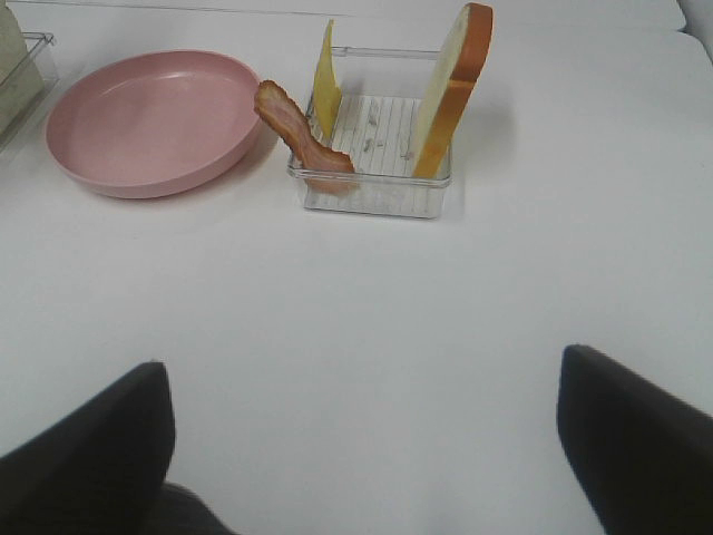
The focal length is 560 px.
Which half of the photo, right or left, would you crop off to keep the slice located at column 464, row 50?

left

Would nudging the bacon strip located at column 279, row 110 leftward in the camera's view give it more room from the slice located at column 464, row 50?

yes

